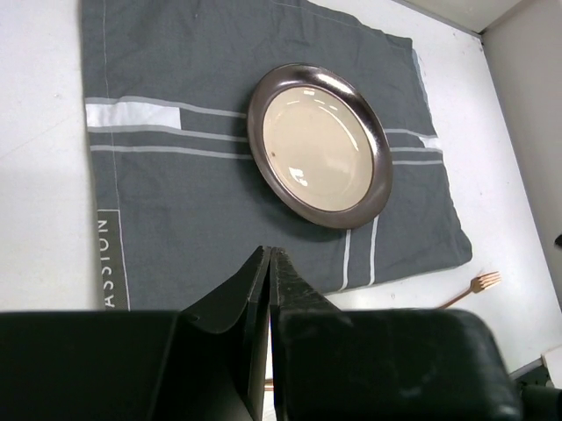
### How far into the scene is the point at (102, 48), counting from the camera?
Approximately 13.4 in.

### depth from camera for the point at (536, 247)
Depth: 27.8 in.

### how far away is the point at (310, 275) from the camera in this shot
Maybe 15.7 in.

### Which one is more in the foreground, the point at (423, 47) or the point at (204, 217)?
That would be the point at (204, 217).

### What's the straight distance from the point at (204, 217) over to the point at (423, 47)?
About 22.6 in apart.

